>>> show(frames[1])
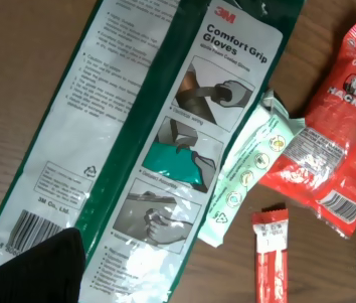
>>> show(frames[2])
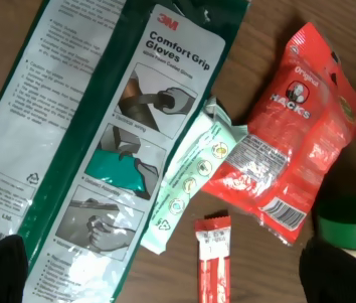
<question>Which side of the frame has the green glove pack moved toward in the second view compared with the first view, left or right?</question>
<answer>left</answer>
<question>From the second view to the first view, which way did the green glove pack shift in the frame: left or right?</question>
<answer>right</answer>
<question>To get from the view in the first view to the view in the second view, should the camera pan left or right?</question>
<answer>right</answer>
